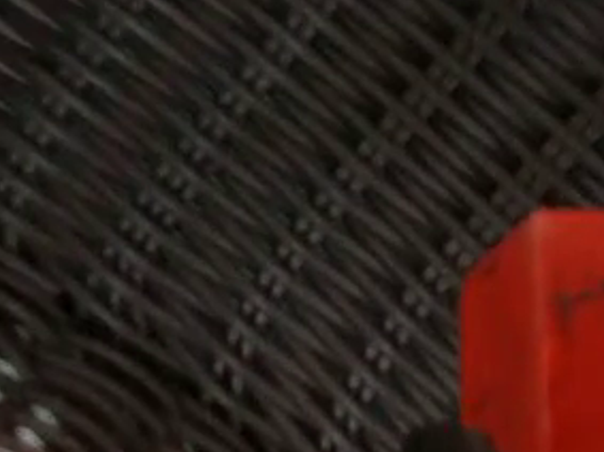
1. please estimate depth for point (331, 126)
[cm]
21.3 centimeters
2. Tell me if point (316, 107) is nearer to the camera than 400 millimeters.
yes
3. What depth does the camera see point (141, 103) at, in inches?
8.5 inches
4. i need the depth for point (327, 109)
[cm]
21.3 centimeters
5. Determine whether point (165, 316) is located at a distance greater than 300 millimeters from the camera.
no
